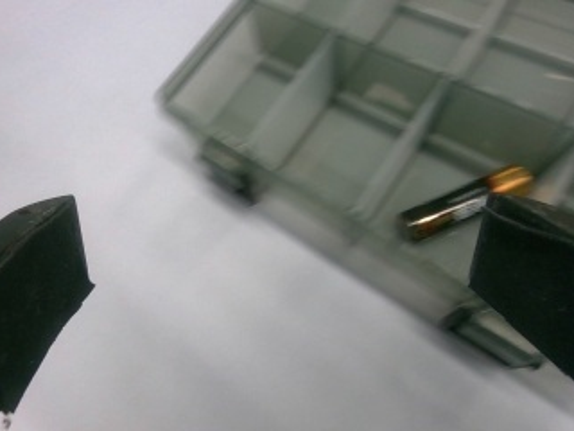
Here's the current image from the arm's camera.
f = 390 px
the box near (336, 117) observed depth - 195mm.
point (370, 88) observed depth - 182mm.
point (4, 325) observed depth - 59mm.
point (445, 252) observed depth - 169mm.
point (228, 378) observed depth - 162mm.
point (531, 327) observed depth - 79mm.
